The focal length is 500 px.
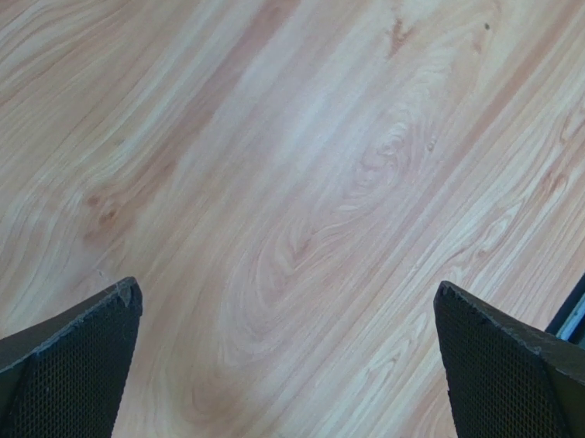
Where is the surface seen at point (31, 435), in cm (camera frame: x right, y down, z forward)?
(-4.5, 3.7, 8.4)

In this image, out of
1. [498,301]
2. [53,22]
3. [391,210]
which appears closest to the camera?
[53,22]

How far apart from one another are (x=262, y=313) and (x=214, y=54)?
14.7cm

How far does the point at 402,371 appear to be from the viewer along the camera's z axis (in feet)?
1.040

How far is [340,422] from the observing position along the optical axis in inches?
12.21

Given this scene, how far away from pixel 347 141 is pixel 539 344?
21.1 centimetres

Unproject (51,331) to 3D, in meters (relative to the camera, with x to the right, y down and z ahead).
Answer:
(-0.048, 0.022, 0.098)

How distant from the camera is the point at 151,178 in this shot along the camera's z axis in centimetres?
27.0

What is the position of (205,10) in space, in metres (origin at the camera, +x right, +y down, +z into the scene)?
(-0.046, -0.111, 0.269)

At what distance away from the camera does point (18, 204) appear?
25.5 centimetres

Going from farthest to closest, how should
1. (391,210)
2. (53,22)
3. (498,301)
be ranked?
(498,301) > (391,210) > (53,22)

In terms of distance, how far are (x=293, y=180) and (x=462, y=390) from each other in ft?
0.604

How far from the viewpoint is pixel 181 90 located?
269mm

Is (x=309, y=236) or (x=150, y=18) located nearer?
(x=150, y=18)

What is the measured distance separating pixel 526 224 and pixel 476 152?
0.198 ft

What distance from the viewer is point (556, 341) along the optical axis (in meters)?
0.095

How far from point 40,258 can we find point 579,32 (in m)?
0.353

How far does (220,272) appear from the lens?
0.284 m

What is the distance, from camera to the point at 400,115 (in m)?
0.301

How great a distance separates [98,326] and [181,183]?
16.8 cm

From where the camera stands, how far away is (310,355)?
11.86 inches

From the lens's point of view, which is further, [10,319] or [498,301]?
[498,301]

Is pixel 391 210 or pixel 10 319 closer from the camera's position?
pixel 10 319
